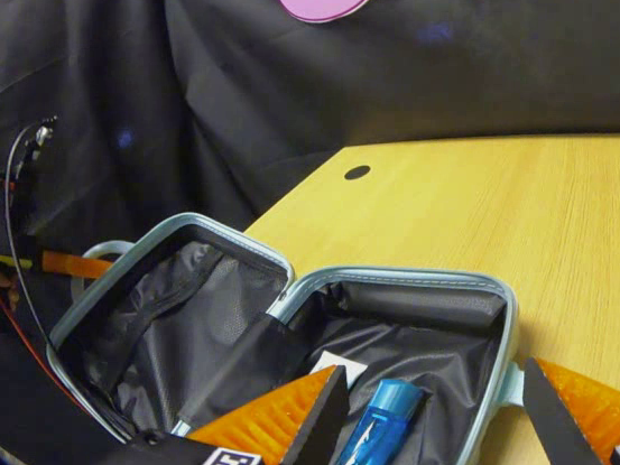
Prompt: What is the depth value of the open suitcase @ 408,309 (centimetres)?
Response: 32.7 centimetres.

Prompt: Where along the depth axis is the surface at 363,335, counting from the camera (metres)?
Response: 0.368 metres.

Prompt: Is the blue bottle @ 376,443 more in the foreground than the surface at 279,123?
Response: Yes.

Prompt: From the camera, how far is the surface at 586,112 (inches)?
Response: 17.6 inches.

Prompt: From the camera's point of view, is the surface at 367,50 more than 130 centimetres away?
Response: No.

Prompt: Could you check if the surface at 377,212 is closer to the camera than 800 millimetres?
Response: Yes.

